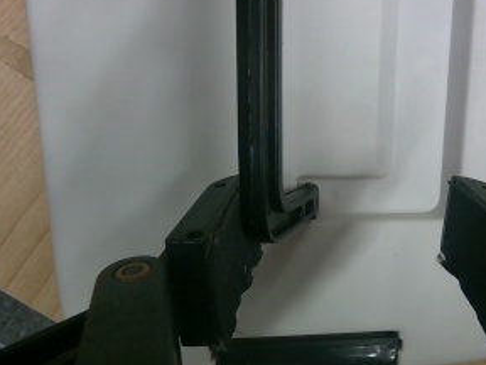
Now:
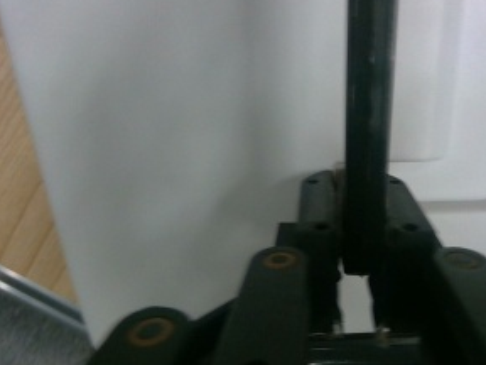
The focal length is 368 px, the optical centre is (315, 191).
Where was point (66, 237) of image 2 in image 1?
[58, 241]
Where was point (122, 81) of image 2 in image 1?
[124, 107]
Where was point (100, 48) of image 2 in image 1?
[109, 79]
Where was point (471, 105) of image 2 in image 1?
[407, 132]
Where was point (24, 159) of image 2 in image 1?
[24, 176]
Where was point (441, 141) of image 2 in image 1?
[385, 160]
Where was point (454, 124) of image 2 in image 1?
[395, 147]
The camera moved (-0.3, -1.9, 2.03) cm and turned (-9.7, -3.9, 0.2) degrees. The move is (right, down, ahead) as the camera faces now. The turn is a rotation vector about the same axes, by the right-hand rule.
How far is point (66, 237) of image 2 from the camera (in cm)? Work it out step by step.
Match in image 1: (58, 241)
Lens distortion: small
With the camera's turn undone = (58, 241) rotated by (9.7, 3.9, -0.2) degrees = (96, 178)
Shift in y = 178 - 237 = -59 px
Pixels from centre = 178 - 191 = -13 px
Depth = (focal length * move down - pixels from centre * move ahead) / shift = (368 * (-1.9) - (-13) * 2.03) / (-59) = (-699.2 - (-26.39)) / (-59) = -672.81 / (-59) = 11.4 cm
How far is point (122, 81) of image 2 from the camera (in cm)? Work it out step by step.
Match in image 1: (124, 107)
Lens distortion: small
With the camera's turn undone = (124, 107) rotated by (9.7, 3.9, -0.2) degrees = (145, 43)
Shift in y = 43 - 81 = -38 px
Pixels from centre = 43 - 191 = -148 px
Depth = (focal length * move down - pixels from centre * move ahead) / shift = (368 * (-1.9) - (-148) * 2.03) / (-38) = (-699.2 - (-300.44)) / (-38) = -398.76 / (-38) = 10.5 cm
